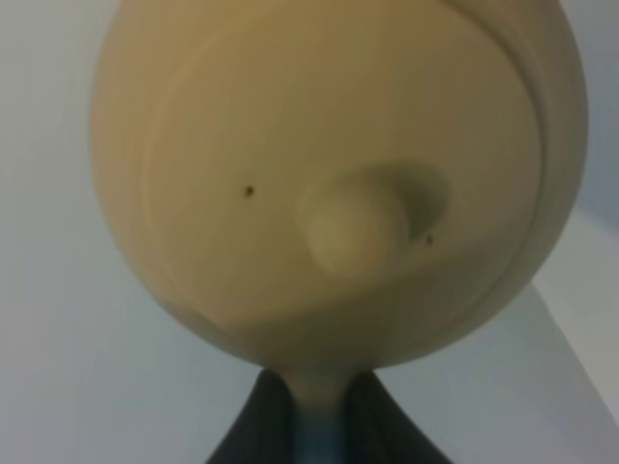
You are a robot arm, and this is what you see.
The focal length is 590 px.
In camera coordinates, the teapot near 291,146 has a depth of 82 mm.
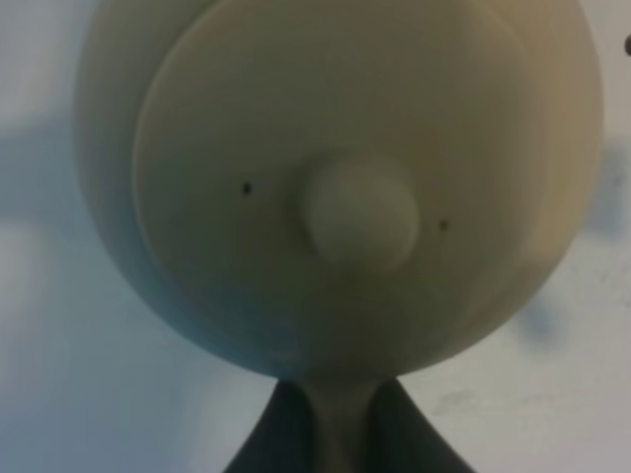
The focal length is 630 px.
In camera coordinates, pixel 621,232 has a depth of 178 mm.
